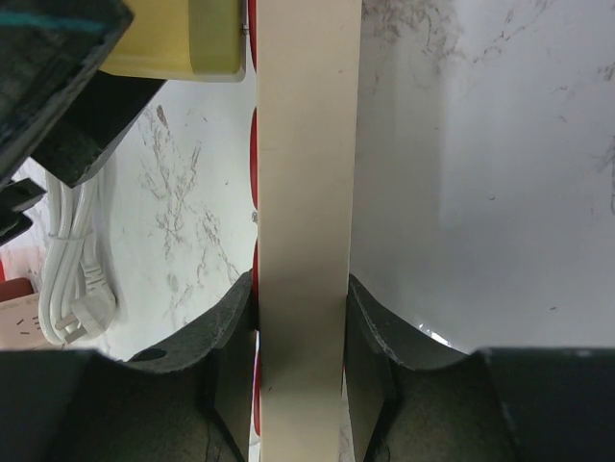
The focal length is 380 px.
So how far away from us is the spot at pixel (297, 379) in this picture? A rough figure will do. 5 inches.
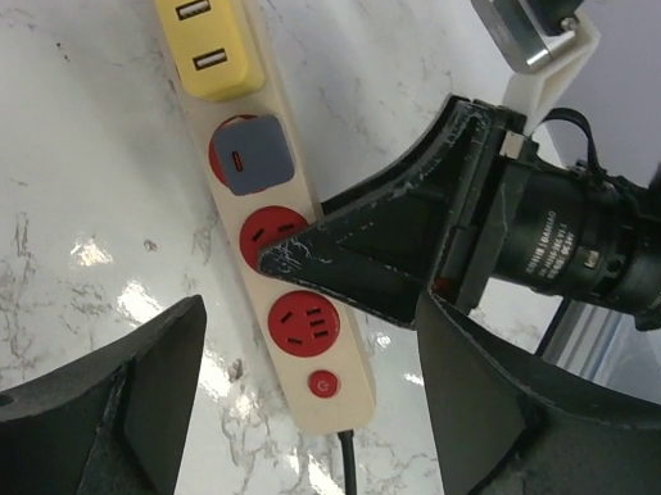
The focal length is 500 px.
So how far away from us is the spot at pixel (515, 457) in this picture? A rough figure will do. 3 inches.
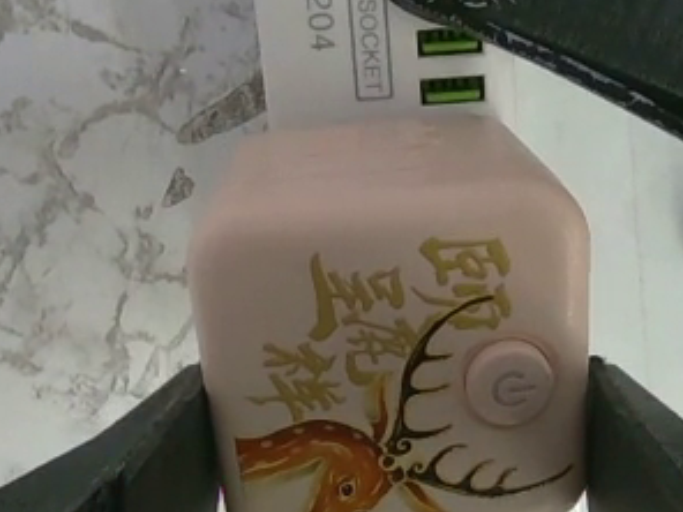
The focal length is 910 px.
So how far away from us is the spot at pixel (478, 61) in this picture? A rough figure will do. 7 inches.
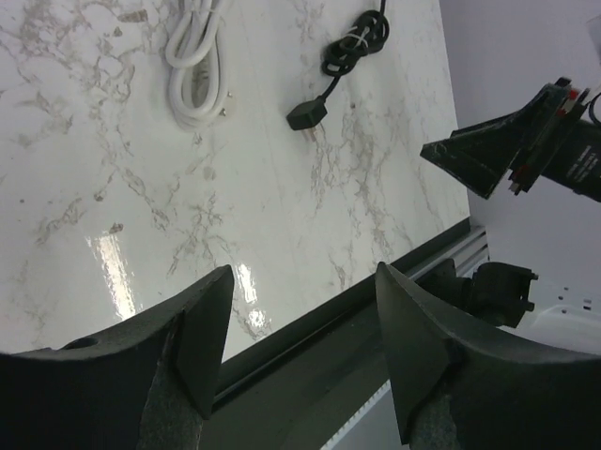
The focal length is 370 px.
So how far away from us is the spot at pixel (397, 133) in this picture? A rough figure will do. 22 inches.
